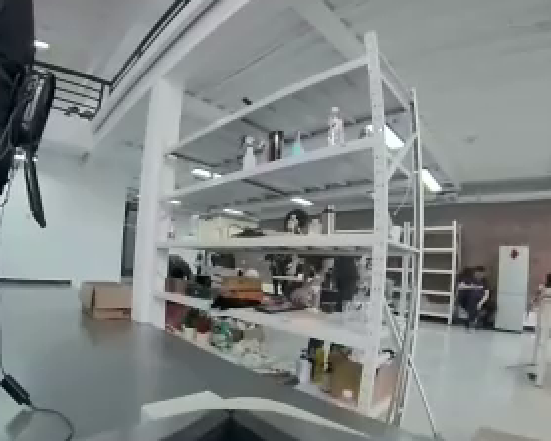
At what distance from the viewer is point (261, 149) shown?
6.106ft

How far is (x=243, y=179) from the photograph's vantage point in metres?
1.885

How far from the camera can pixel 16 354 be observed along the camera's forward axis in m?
1.152

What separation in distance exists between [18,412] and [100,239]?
4.911 meters

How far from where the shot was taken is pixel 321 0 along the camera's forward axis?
2128 millimetres

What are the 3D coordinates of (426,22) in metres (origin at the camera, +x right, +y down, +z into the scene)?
(1.270, -1.636, 2.225)

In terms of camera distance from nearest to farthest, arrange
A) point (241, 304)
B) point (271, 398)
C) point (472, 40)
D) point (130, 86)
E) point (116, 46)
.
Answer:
point (271, 398) < point (241, 304) < point (472, 40) < point (130, 86) < point (116, 46)

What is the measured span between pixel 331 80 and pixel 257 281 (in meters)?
1.456

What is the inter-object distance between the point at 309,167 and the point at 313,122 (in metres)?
0.544

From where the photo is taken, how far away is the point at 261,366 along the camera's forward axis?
5.884ft

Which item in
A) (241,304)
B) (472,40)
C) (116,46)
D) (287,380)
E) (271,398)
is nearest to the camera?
(271,398)

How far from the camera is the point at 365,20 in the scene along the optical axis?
229.6 cm

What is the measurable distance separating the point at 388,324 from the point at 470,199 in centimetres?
535.2

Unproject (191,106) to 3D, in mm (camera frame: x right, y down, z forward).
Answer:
(-958, -1388, 3428)

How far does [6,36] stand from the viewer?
58.4 centimetres

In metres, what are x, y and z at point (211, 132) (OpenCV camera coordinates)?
(-0.444, -0.646, 2.114)

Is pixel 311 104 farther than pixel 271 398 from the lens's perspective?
Yes

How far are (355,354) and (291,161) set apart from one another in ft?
3.545

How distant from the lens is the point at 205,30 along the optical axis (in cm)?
221.0

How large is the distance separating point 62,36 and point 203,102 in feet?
15.057

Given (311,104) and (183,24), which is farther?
(183,24)

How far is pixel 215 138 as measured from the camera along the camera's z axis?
224.5 centimetres

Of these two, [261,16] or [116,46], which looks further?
[116,46]
